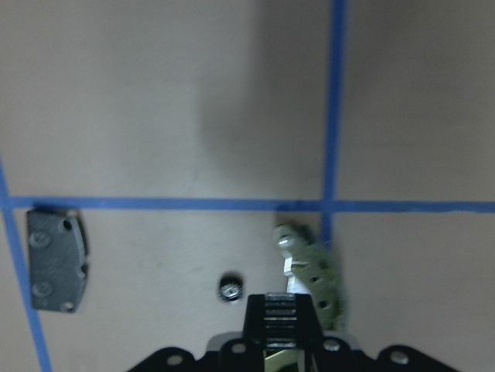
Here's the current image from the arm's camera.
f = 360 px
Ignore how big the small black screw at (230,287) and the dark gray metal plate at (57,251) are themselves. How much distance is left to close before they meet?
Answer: Roughly 0.098m
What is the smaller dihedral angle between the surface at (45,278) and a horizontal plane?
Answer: Roughly 6°
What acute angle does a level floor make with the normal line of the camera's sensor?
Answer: Roughly 68°
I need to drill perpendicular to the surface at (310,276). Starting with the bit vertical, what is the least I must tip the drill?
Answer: Roughly 18°
